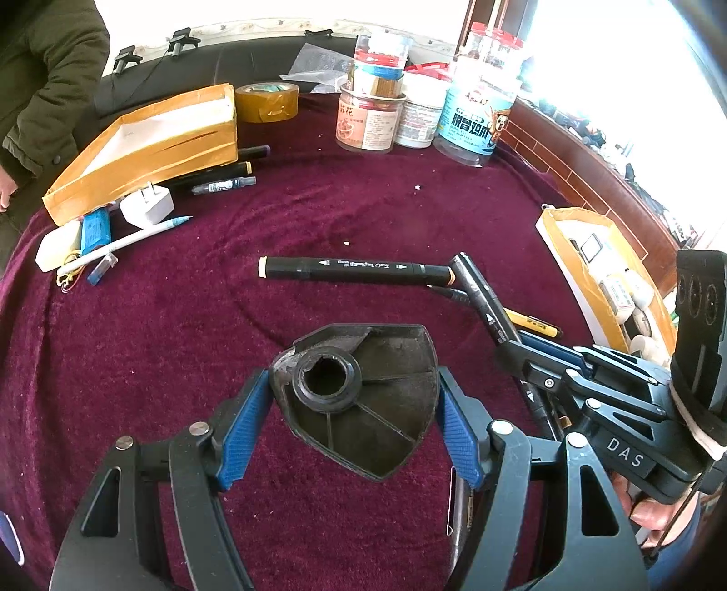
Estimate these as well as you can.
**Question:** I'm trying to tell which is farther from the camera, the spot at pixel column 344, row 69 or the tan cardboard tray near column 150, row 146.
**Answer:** the spot at pixel column 344, row 69

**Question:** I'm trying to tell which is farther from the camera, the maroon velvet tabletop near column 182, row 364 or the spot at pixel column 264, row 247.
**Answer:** the spot at pixel column 264, row 247

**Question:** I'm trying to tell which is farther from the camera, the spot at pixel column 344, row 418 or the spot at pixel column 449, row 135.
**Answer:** the spot at pixel column 449, row 135

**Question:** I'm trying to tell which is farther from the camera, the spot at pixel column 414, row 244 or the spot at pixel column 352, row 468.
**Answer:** the spot at pixel column 414, row 244

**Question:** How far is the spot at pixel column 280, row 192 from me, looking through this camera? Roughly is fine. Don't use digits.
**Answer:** two hundred fifty-four millimetres

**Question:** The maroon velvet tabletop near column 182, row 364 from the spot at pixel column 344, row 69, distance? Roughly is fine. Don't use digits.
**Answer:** one thousand two hundred ninety-four millimetres

